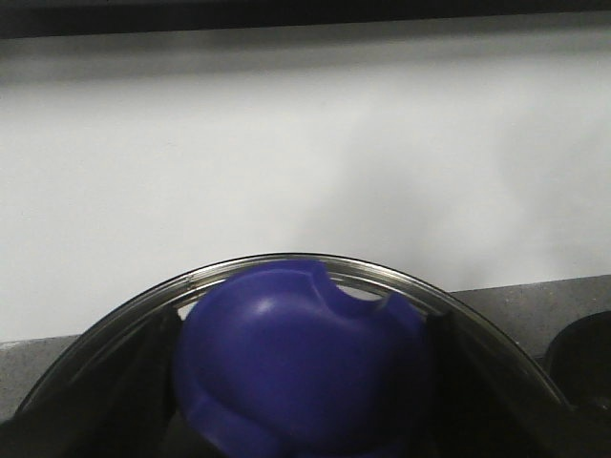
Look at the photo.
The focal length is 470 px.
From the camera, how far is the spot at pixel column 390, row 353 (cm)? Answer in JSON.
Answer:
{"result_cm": 11.1}
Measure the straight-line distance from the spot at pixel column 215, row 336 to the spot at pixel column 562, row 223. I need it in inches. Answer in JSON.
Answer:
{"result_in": 18.9}
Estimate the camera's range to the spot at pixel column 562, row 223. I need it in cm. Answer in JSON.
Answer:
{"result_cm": 49.5}
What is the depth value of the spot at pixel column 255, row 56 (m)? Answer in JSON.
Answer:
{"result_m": 0.361}
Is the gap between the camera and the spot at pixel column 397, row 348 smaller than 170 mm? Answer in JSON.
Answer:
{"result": true}
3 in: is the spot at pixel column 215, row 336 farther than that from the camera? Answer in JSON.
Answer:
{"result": true}
